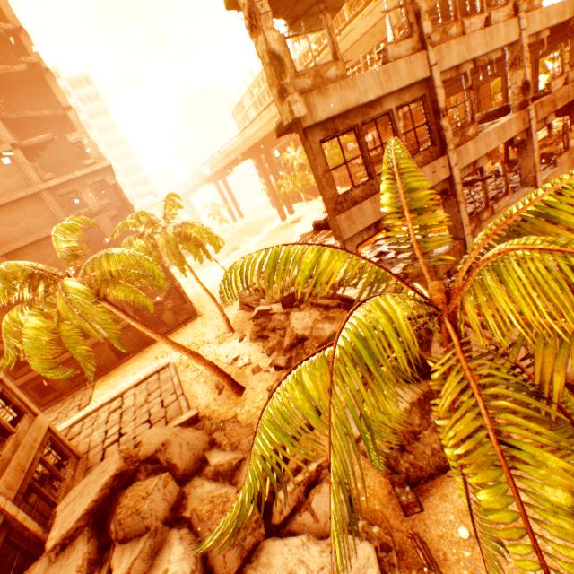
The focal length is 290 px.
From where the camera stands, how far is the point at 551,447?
3148mm

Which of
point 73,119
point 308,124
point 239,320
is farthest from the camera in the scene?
point 73,119

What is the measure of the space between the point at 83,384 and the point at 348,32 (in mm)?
42736

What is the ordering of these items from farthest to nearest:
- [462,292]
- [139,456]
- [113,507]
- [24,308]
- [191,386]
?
[191,386] > [24,308] > [139,456] > [113,507] > [462,292]

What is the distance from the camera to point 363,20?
27812 mm

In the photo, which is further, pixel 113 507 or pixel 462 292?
pixel 113 507

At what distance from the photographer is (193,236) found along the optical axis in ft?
65.4

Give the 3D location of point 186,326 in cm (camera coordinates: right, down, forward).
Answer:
(-995, 385, 2830)

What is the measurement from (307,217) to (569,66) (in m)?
54.3

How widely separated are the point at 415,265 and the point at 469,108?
572 centimetres

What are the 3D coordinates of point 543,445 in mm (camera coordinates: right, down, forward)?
(4238, 2620, 4750)

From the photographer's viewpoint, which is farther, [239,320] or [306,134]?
[239,320]

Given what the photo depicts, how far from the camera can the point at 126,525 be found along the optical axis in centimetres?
745

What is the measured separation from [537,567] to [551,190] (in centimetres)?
305

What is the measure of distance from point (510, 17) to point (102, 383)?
3275cm

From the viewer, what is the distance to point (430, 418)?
28.7ft

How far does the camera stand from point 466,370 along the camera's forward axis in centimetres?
265

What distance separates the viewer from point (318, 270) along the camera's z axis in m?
3.22

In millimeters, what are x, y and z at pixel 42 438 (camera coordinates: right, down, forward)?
(-10684, 6607, 12547)

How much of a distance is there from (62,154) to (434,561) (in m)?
41.3

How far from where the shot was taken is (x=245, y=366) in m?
15.9

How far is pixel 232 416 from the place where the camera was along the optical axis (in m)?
13.1

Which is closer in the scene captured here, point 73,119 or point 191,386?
point 191,386
